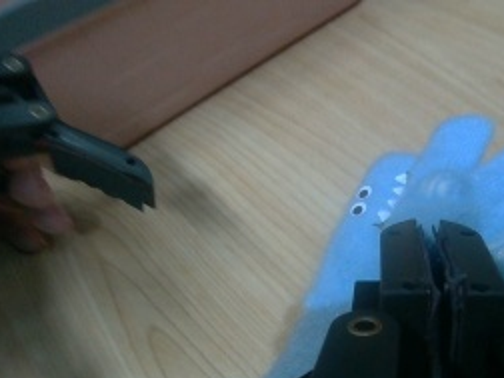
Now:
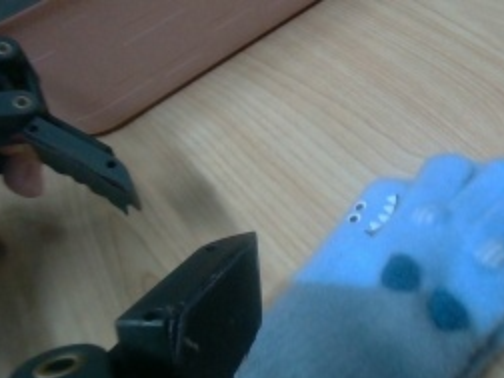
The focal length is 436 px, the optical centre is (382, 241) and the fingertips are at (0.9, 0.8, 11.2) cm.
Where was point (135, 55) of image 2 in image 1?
[121, 91]
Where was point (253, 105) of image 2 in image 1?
[245, 144]
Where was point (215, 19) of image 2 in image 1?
[204, 54]
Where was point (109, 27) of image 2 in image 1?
[97, 64]
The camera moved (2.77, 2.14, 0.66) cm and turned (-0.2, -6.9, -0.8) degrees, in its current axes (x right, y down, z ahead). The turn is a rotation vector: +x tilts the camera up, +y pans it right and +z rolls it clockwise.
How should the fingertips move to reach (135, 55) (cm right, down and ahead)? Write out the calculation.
In image 1: (121, 91)
Lens distortion: small
Without the rotation = (121, 91) rotated by (0.2, 6.9, 0.8) degrees = (190, 95)
Parallax in x = 190 - 135 = 55 px
Pixels from centre = 190 - 382 = -192 px
Depth = (focal length * move right - pixels from centre * move ahead) / parallax = (436 * 2.77 - (-192) * 0.66) / 55 = (1207.72 - (-126.72)) / 55 = 1334.44 / 55 = 24.3 cm
Right of the camera ≈ -13.9 cm
Down from the camera ≈ -10.5 cm
From the fingertips = (right, down, depth) - fingertips = (-13.9, -10.5, 24.3) - (0.9, 0.8, 11.2) = (-14.8, -11.3, 13.1) cm
Between the fingers? no
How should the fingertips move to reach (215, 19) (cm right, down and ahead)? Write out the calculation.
In image 1: (204, 54)
Lens distortion: small
Without the rotation = (204, 54) rotated by (0.2, 6.9, 0.8) degrees = (265, 58)
Parallax in x = 265 - 215 = 50 px
Pixels from centre = 265 - 382 = -117 px
Depth = (focal length * move right - pixels from centre * move ahead) / parallax = (436 * 2.77 - (-117) * 0.66) / 50 = (1207.72 - (-77.22)) / 50 = 1284.94 / 50 = 25.7 cm
Right of the camera ≈ -10.0 cm
Down from the camera ≈ -13.2 cm
From the fingertips = (right, down, depth) - fingertips = (-10.0, -13.2, 25.7) - (0.9, 0.8, 11.2) = (-10.9, -14.0, 14.5) cm
Between the fingers? no
